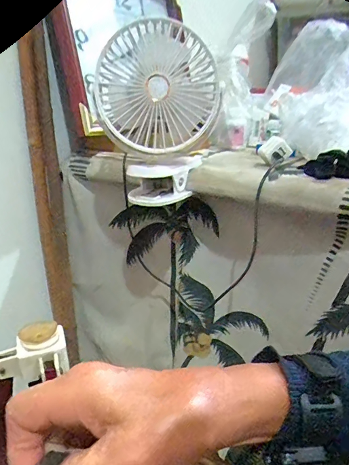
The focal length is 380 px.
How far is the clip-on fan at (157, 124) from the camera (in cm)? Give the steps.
Edges: (157, 17), (157, 206)
True size ≈ 23.7 cm
Size in pixels = 206 - 17 = 189 px
Depth = focal length · true size / size in pixels = 380 · 23.7 / 189 = 47.7 cm
